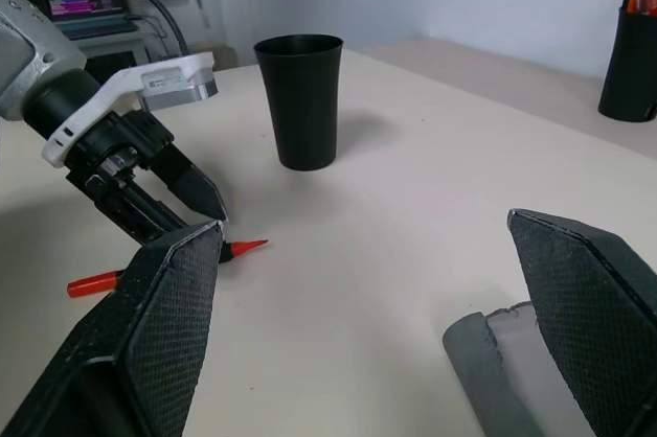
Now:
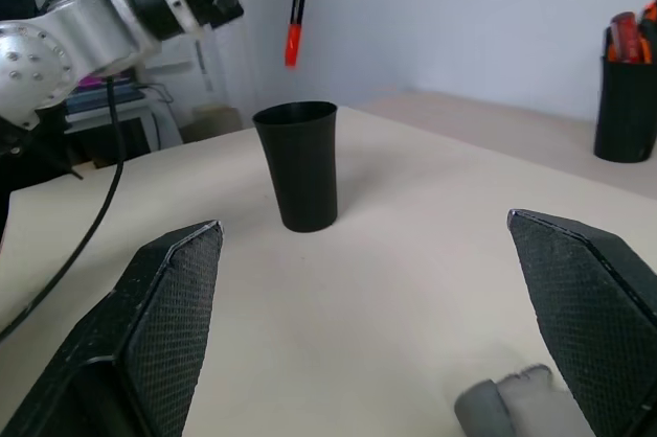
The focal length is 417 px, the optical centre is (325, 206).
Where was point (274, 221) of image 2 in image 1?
[271, 159]
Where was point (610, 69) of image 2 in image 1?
[627, 22]
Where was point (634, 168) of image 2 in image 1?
[639, 128]
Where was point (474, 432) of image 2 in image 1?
[460, 360]
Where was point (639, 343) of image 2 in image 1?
on the gripper
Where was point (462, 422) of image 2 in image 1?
[450, 352]
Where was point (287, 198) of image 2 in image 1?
[286, 134]
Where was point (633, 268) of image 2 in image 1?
on the gripper
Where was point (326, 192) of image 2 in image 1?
[326, 131]
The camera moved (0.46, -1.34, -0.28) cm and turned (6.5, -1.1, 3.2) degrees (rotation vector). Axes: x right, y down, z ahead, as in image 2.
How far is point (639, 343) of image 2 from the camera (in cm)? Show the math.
In image 1: it moves with the camera, so can't triangulate
Estimated depth ≈ 6.0 cm
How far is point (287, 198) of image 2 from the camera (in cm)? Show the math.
In image 1: (286, 134)
Lens distortion: small
Without the rotation = (286, 134) rotated by (-6.5, 1.1, -3.2) degrees = (292, 184)
Shift in y = 184 - 198 = -14 px
Pixels from centre = 184 - 206 = -22 px
Depth = (focal length × move down - pixels from centre × move ahead) / shift = (417 × (-1.34) - (-22) × (-0.28)) / (-14) = (-558.78 - 6.16) / (-14) = -564.94 / (-14) = 40.4 cm
